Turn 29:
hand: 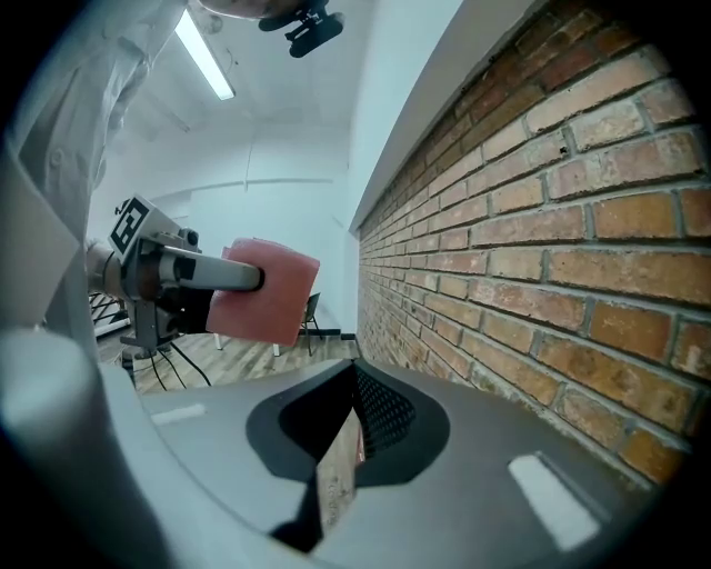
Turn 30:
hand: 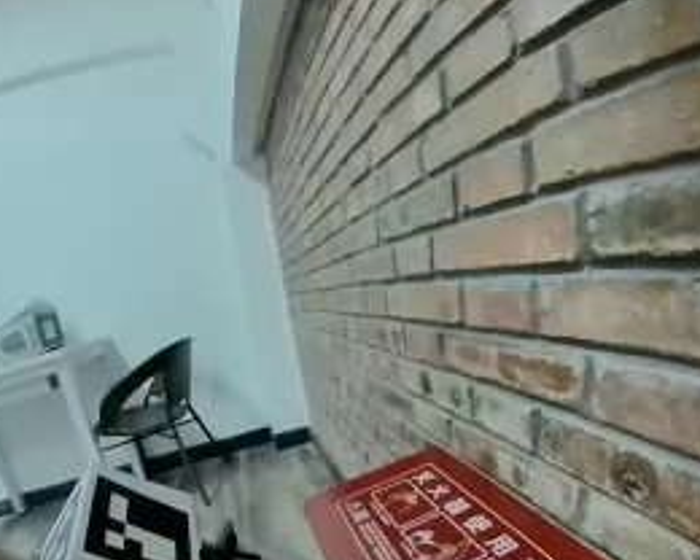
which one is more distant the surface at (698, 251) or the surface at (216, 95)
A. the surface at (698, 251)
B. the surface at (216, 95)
B. the surface at (216, 95)
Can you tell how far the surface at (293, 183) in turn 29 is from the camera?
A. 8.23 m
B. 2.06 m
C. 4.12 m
B. 2.06 m
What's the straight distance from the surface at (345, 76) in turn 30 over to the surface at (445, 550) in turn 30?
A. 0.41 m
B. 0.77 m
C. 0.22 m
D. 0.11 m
B. 0.77 m
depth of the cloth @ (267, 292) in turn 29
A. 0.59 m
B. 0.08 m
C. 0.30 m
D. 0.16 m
D. 0.16 m
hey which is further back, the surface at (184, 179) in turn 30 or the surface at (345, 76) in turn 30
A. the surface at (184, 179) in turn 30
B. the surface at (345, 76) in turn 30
A. the surface at (184, 179) in turn 30
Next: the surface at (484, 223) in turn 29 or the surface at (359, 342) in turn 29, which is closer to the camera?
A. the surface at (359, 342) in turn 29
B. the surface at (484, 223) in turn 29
B. the surface at (484, 223) in turn 29
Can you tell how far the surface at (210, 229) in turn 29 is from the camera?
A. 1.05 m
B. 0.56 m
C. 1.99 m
C. 1.99 m
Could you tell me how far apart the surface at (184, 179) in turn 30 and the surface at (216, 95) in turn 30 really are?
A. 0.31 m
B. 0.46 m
B. 0.46 m
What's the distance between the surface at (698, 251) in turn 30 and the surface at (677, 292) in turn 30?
0.03 m.
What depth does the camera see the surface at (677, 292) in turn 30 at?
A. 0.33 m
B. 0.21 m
B. 0.21 m
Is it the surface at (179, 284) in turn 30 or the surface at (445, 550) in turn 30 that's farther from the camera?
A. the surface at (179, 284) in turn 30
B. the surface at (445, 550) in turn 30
A. the surface at (179, 284) in turn 30
